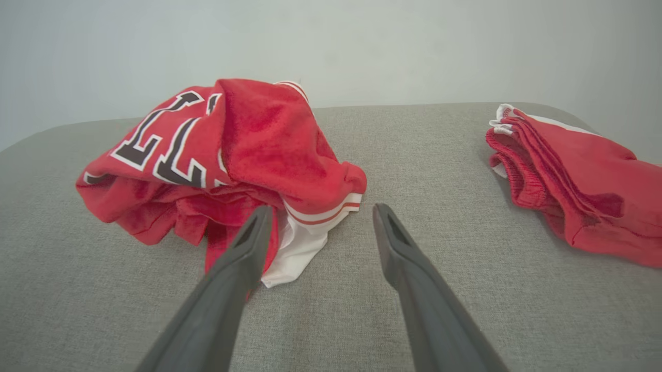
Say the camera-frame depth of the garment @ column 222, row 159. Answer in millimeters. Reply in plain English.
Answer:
The distance from the camera to the garment @ column 222, row 159 is 134 mm.
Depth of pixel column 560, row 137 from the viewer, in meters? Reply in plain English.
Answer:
Pixel column 560, row 137 has a depth from the camera of 0.227 m.
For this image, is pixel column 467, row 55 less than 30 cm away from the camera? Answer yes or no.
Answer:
no
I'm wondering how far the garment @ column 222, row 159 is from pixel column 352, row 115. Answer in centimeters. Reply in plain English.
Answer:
The Euclidean distance from pixel column 352, row 115 to the garment @ column 222, row 159 measures 29.4 cm.
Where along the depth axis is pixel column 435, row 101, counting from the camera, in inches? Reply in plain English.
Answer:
The range from the camera to pixel column 435, row 101 is 21.9 in.
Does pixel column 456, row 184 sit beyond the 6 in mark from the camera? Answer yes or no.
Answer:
yes
